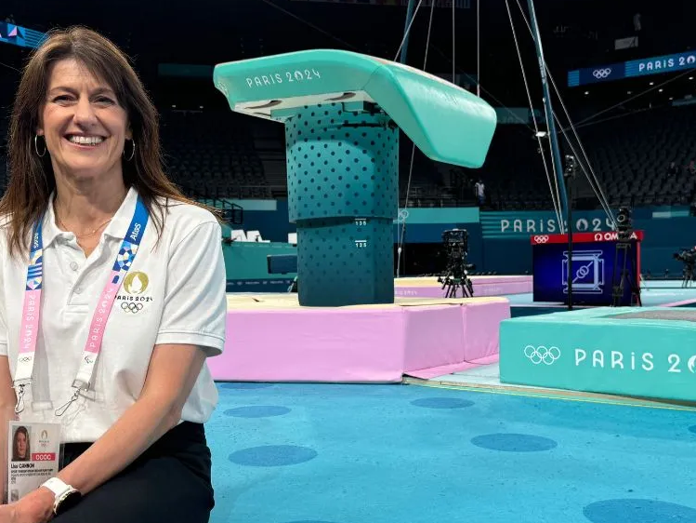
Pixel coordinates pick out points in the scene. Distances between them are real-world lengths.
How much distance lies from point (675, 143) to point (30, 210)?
20.4 m

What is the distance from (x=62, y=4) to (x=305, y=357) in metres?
18.2

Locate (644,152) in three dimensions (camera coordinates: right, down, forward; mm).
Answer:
(8588, -3160, 18675)

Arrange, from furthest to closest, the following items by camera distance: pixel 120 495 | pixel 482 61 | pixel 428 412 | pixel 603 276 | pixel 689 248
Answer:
pixel 482 61 → pixel 689 248 → pixel 603 276 → pixel 428 412 → pixel 120 495

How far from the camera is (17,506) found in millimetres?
916

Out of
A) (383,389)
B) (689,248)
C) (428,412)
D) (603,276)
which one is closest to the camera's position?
(428,412)

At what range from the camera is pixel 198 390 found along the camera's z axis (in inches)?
49.9

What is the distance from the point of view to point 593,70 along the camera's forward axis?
1974cm

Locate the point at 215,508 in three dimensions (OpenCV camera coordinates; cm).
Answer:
(-31, 58, 150)

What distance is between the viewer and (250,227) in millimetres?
16200

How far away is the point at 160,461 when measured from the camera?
1131 mm

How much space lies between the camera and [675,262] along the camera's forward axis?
43.3 feet

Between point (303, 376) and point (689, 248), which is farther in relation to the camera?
point (689, 248)

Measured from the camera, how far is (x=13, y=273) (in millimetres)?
1199

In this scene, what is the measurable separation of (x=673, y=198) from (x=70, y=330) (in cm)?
1754

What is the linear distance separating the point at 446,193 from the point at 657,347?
54.5 ft

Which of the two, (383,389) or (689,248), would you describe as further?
(689,248)

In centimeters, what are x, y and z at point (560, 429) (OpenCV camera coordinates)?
(73, 57, 218)

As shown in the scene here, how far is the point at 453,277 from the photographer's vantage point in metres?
6.30

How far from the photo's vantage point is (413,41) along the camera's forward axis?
2087cm

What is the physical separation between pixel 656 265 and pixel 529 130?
8.92m

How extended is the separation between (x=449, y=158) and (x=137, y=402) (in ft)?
8.20

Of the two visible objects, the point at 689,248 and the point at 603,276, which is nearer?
the point at 603,276
